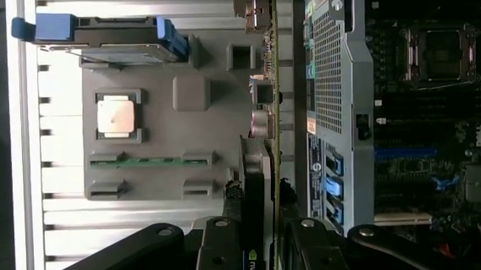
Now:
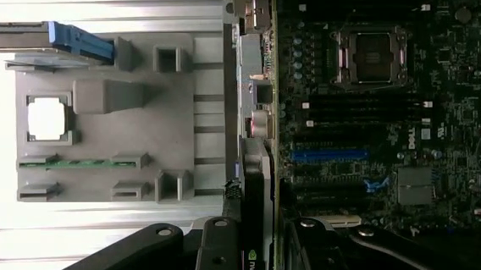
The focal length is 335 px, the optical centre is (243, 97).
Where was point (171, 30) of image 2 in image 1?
[238, 28]
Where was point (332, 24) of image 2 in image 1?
[401, 21]
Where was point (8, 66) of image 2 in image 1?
[81, 63]
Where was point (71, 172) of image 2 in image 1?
[140, 170]
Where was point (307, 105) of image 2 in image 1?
[380, 102]
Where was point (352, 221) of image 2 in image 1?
[422, 218]
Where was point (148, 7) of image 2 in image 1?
[215, 4]
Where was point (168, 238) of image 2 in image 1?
on the gripper
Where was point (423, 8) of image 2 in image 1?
out of view
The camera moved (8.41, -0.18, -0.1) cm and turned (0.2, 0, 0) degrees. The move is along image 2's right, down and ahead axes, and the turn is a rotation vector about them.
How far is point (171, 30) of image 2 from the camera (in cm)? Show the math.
In image 1: (238, 28)
Lens distortion: small
Corrected for the turn = (238, 28) rotated by (-0.2, 0, 0) degrees = (238, 29)
Shift in x = 238 - 171 = 67 px
Pixels from centre = 238 - 243 = -5 px
Depth = (focal length · move right - pixels from centre · move ahead) / shift = (335 · 8.41 - (-5) · (-0.1)) / 67 = (2817.35 - 0.5) / 67 = 2816.85 / 67 = 42.0 cm
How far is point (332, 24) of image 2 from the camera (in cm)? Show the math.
In image 1: (401, 21)
Lens distortion: small
Corrected for the turn = (401, 21) rotated by (-0.2, 0, 0) degrees = (401, 22)
Shift in x = 401 - 332 = 69 px
Pixels from centre = 401 - 243 = 158 px
Depth = (focal length · move right - pixels from centre · move ahead) / shift = (335 · 8.41 - 158 · (-0.1)) / 69 = (2817.35 - (-15.8)) / 69 = 2833.15 / 69 = 41.1 cm
